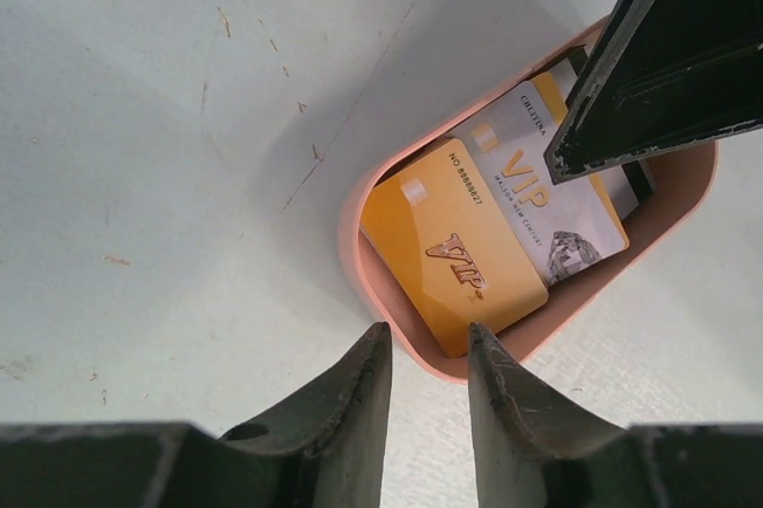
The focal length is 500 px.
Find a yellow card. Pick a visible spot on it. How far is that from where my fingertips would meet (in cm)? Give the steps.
Where the fingertips would meet: at (428, 331), depth ≈ 14.9 cm
Yellow card: at (435, 227), depth ≈ 21.7 cm
Ahead = object depth - fingertip depth = 21.7 - 14.9 = 6.8 cm
Right of the fingertips ≈ 0.3 cm
Down from the fingertips ≈ -3.6 cm
Distance = √(ahead² + right² + down²) = √(6.8² + 0.3² + (-3.6)²) = 7.7 cm
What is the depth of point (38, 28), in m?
0.175
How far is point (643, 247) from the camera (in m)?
0.232
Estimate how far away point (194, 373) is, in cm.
20.4
